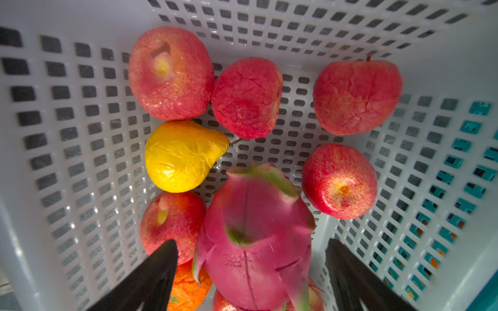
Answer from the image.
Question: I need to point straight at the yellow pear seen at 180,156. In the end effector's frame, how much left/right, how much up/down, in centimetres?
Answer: It's 4.8 centimetres left and 2.9 centimetres up.

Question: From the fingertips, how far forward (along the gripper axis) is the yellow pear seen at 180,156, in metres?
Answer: That'd be 0.046 metres.

